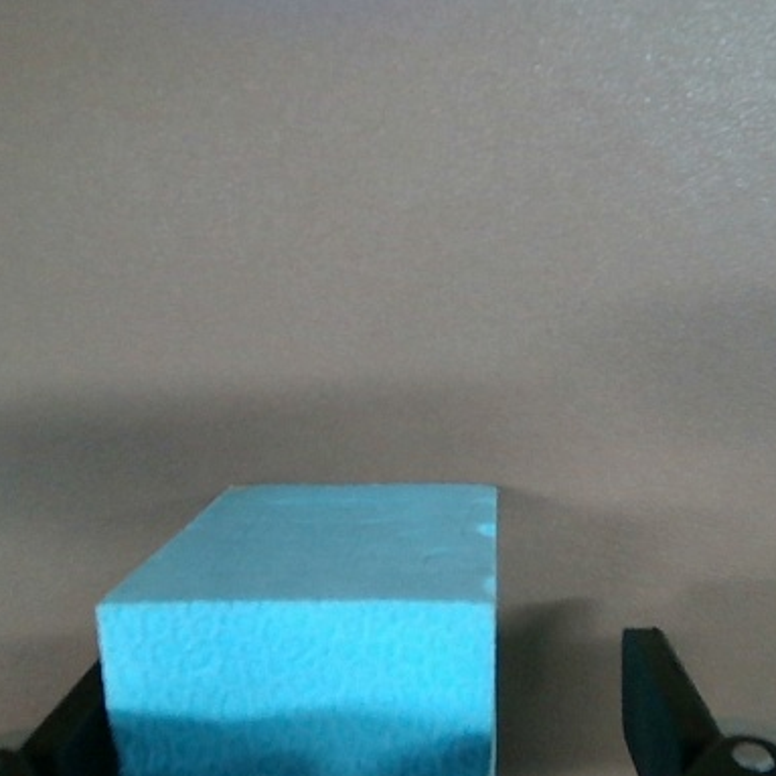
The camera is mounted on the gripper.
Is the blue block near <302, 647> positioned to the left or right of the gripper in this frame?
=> Pretty sure it's left.
